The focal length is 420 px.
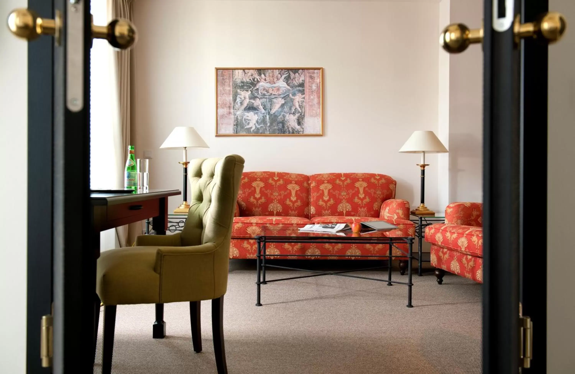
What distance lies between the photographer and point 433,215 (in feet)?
13.1

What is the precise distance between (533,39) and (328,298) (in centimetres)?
249

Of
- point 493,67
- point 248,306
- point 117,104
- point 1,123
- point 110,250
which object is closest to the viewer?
point 493,67

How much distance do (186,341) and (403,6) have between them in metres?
4.17

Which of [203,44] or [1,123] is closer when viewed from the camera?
[1,123]

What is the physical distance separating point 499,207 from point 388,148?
415 cm

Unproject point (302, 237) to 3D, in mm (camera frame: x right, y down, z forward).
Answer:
(102, 332, 2771)

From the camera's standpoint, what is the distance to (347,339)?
215cm

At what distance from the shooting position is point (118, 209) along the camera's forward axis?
1506 mm

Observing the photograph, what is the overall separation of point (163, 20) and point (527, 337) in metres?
4.80

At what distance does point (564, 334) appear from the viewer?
927mm

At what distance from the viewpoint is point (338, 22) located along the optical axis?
4680 mm

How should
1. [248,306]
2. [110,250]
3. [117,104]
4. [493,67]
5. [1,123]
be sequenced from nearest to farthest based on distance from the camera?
1. [493,67]
2. [1,123]
3. [110,250]
4. [248,306]
5. [117,104]

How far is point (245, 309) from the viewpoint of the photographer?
2699 mm

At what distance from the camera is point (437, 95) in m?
4.69

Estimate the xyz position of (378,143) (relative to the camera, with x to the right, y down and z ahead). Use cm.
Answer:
(101, -49, 470)

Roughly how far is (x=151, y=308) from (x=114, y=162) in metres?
1.77

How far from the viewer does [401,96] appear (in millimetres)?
4691

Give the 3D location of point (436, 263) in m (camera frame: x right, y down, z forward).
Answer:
(1.20, 0.62, 3.38)

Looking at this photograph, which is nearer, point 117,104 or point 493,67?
point 493,67

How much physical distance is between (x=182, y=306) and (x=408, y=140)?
2.62 meters

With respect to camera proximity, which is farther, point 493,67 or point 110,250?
point 110,250

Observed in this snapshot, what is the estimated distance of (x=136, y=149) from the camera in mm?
4676
